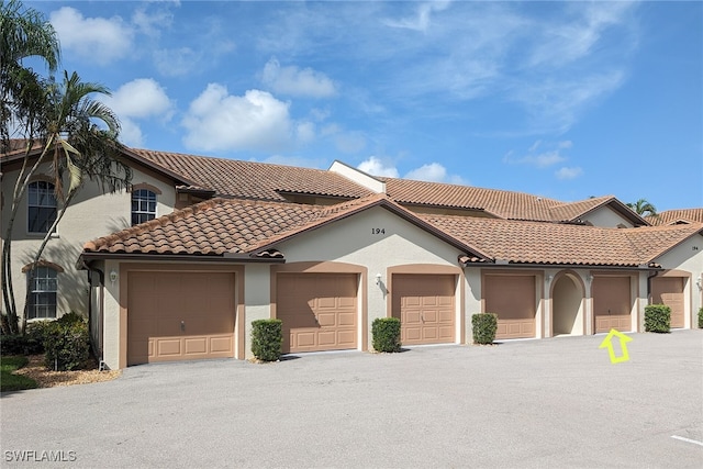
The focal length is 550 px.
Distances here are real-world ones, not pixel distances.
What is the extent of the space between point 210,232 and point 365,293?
4.76 m

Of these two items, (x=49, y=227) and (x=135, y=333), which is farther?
(x=49, y=227)

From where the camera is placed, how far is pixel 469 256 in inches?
711

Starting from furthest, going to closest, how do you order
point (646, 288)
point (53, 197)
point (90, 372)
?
1. point (646, 288)
2. point (53, 197)
3. point (90, 372)

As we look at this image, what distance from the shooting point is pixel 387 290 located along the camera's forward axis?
54.6ft

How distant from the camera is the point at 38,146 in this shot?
17.3m

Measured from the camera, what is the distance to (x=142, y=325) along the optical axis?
1359 cm

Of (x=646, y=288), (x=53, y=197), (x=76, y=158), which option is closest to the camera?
(x=76, y=158)

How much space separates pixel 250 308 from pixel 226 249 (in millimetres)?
1698

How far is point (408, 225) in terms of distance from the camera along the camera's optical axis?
1741cm

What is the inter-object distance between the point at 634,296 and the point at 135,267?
19347 mm

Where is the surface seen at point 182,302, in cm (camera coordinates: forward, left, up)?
(1411, 429, -173)

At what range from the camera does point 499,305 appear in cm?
1936

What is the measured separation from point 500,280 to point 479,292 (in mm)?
1331

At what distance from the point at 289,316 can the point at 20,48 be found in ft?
32.3

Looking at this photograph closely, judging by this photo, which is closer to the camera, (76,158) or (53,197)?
(76,158)

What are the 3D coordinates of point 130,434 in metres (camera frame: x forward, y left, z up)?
(7.73, 3.08, -2.78)

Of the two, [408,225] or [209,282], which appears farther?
[408,225]

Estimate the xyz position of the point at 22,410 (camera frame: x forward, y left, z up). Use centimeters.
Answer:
(909, 539, -288)

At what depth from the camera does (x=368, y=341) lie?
16141 millimetres

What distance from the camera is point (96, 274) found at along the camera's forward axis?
15.0 m

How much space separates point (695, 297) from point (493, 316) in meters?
12.9

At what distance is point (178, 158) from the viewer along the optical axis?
79.5ft
